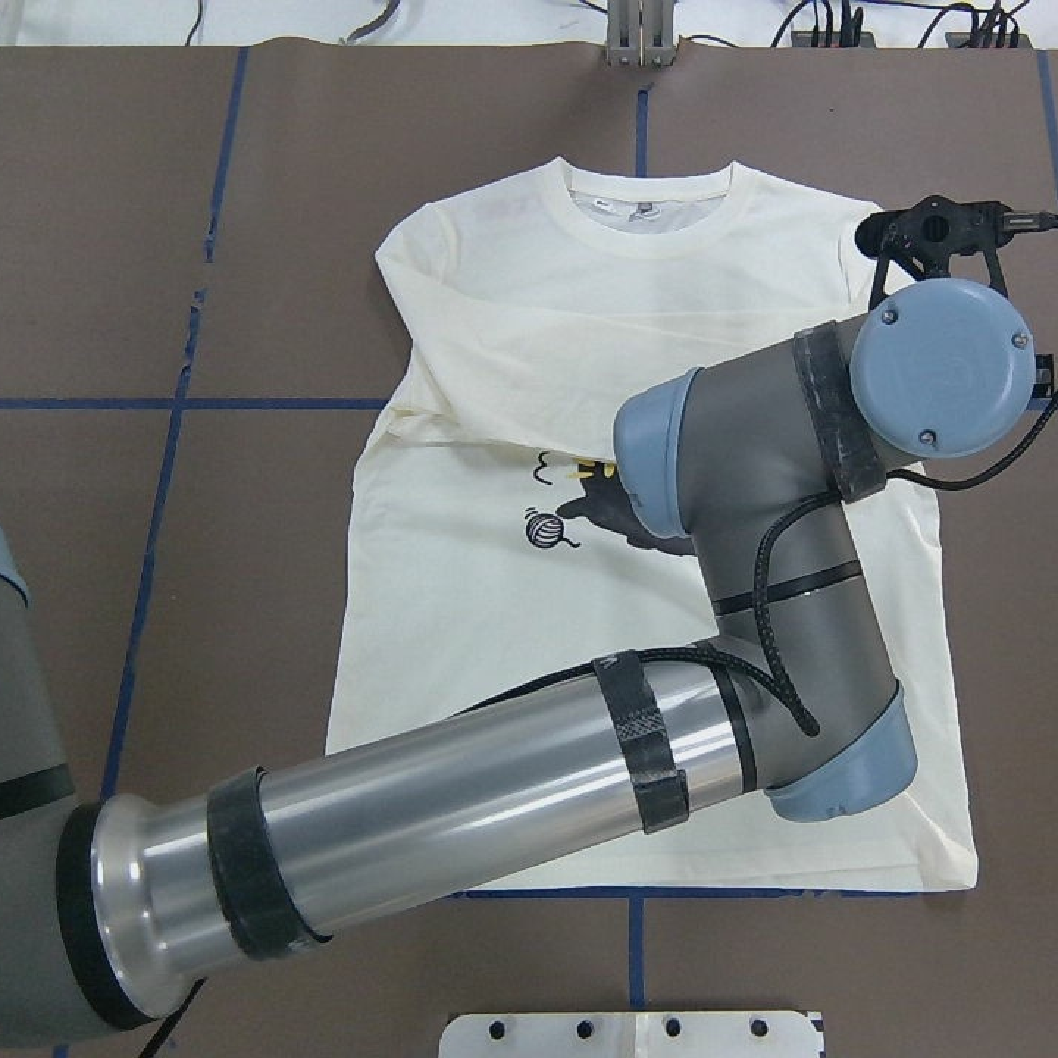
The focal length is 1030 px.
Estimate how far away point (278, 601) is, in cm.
82.8
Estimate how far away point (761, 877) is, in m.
0.761
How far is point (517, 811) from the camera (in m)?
0.438
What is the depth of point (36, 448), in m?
0.880
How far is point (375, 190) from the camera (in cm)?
98.0
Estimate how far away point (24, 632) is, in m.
0.449
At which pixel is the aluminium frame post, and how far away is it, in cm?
(639, 33), 98.9 cm
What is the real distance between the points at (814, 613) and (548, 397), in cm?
48.2
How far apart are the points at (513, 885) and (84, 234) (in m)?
0.714
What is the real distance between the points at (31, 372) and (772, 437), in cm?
75.1
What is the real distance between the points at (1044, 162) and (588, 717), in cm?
80.1
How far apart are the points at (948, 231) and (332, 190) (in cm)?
64.4
